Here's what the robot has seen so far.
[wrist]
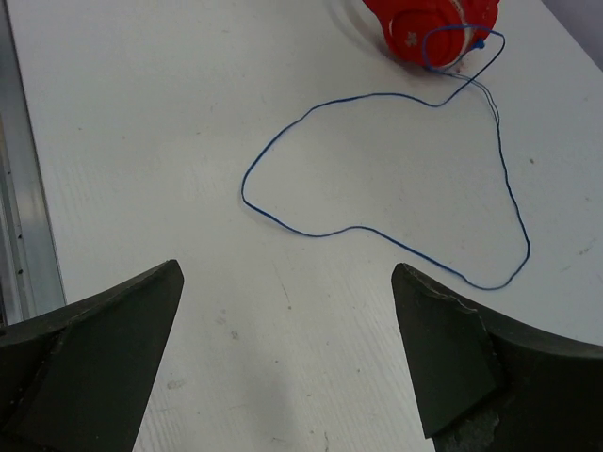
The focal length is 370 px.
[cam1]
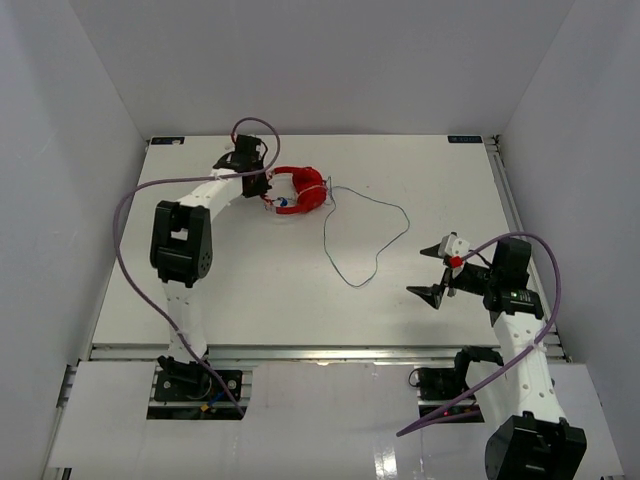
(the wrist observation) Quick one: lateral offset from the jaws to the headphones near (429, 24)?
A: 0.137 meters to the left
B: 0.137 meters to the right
B
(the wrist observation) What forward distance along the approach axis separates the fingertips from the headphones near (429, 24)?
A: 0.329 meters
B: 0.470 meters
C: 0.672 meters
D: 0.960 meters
A
